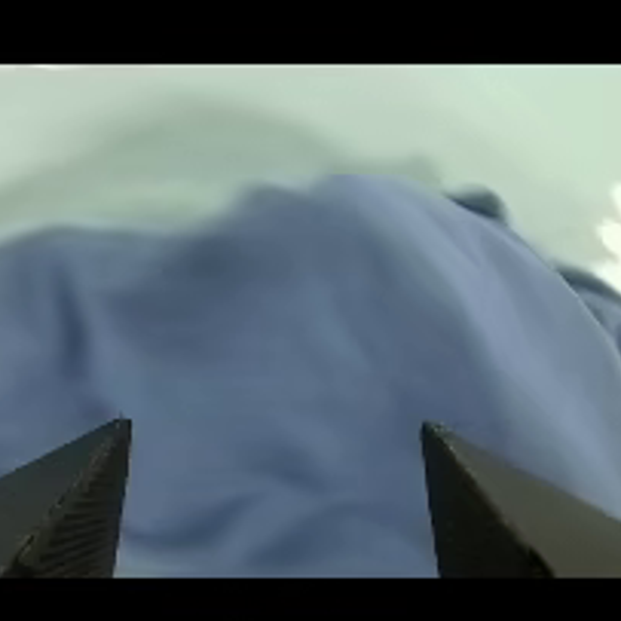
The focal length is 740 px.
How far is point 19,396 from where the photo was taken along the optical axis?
9.76 inches

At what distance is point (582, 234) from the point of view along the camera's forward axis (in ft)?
1.183

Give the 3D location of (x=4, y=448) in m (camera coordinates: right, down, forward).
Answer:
(-0.105, 0.047, 0.247)

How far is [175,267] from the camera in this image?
26.6 cm

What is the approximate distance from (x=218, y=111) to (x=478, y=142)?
0.120m

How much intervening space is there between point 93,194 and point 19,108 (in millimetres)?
35

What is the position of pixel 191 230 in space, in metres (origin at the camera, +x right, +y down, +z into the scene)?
(-0.044, -0.029, 0.268)

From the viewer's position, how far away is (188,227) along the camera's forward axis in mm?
268

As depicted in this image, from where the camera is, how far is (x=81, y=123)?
0.246m

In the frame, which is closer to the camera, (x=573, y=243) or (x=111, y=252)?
(x=111, y=252)

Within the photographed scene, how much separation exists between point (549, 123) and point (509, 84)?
0.029 meters

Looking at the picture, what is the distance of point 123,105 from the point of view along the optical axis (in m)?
0.252

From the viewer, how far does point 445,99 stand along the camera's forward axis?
12.32 inches

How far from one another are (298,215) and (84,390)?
103 millimetres

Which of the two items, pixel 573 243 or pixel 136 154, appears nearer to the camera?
pixel 136 154

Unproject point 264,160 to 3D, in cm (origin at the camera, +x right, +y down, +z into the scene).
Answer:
(-1.7, -5.7, 27.9)

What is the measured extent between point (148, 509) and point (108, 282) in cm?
8.5

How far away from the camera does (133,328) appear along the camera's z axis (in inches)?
10.33

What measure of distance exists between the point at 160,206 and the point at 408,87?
11.6cm

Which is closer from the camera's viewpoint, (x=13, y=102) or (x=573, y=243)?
(x=13, y=102)

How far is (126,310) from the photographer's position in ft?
0.856
